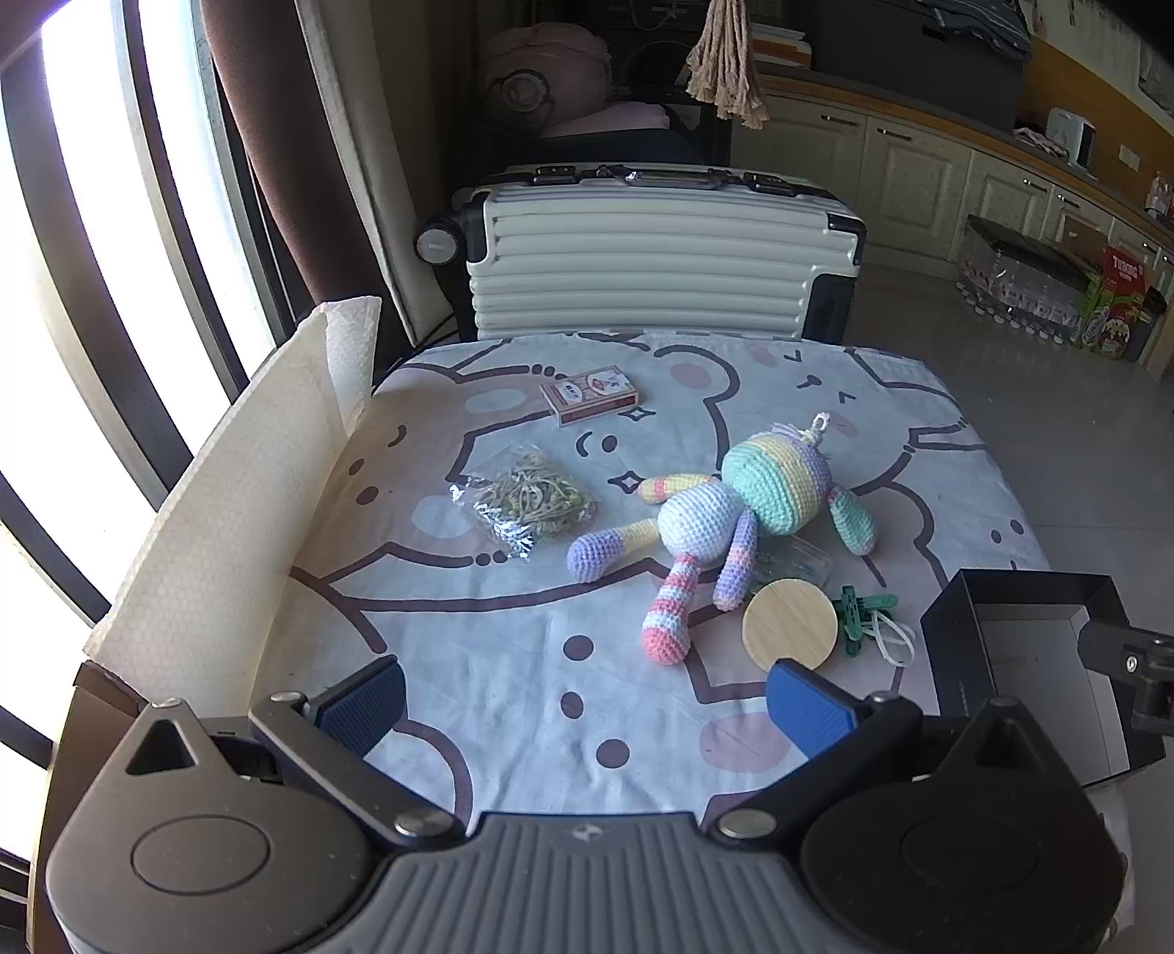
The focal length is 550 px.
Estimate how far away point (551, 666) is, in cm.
37.2
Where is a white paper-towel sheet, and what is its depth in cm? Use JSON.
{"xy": [221, 529], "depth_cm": 33.8}
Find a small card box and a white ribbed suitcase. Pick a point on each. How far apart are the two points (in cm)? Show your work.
Small card box: pixel (591, 393), depth ≈ 54.6 cm
White ribbed suitcase: pixel (661, 257), depth ≈ 56.8 cm
Difference in the image plane ≈ 19.2 cm
Depth difference = 56.8 - 54.6 = 2.2 cm
Straight-line distance = √(difference in the image plane² + depth difference²) = √(19.2² + 2.2²) = 19.3 cm
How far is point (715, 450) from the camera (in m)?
0.506
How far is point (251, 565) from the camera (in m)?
0.377
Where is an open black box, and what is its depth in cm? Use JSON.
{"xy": [1028, 661], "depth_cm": 33.9}
